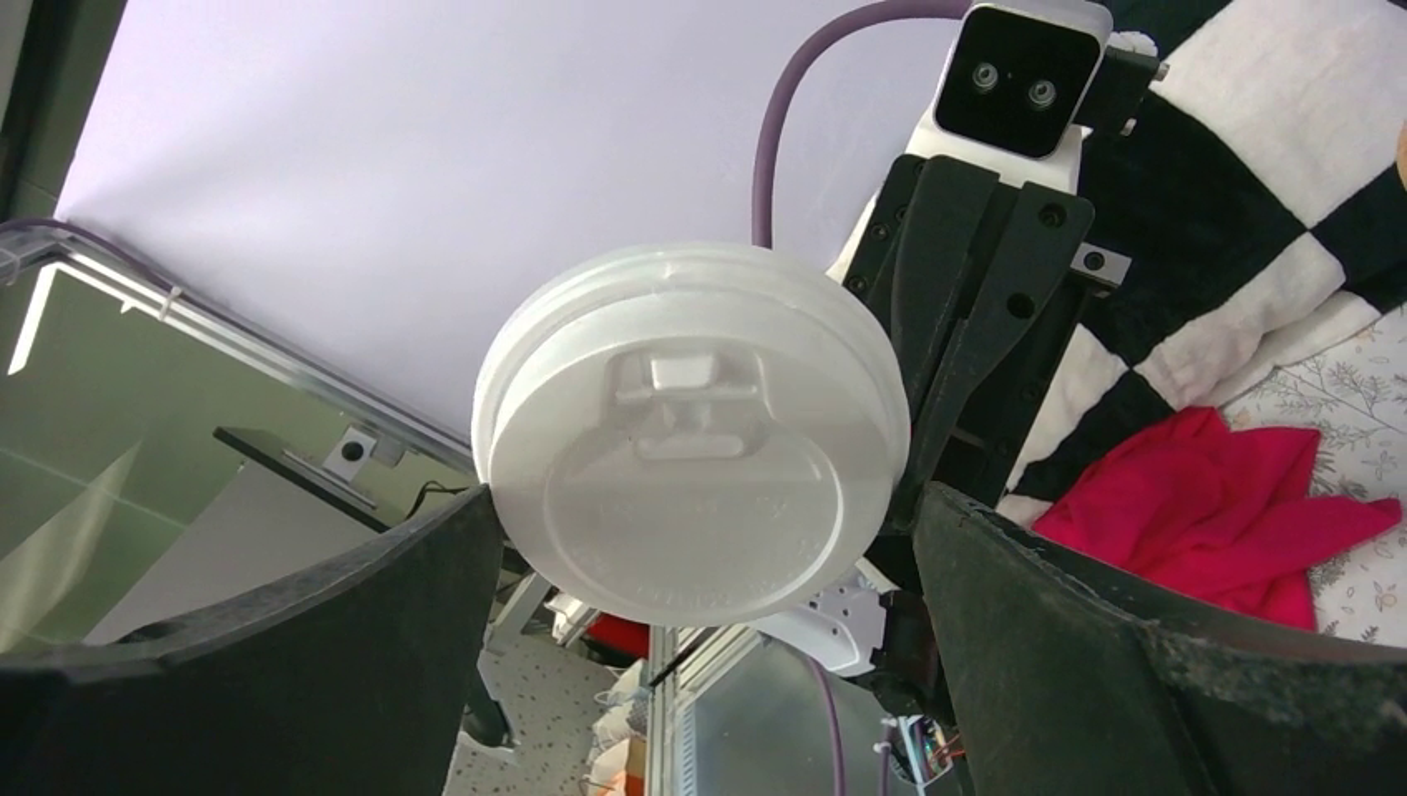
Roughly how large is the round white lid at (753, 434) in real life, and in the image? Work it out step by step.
Actual span ≈ 8.1 cm
Endpoints: (472, 434), (906, 434)
Span in pixels = 906 - 472 = 434 px
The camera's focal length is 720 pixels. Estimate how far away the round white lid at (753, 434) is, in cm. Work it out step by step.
Depth = focal length · actual span / span in pixels = 720 · 8.1 / 434 = 13.4 cm
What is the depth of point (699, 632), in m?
1.127
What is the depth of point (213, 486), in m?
2.801
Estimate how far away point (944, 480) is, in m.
0.216
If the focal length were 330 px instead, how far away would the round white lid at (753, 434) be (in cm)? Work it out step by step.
Depth = focal length · actual span / span in pixels = 330 · 8.1 / 434 = 6.2 cm
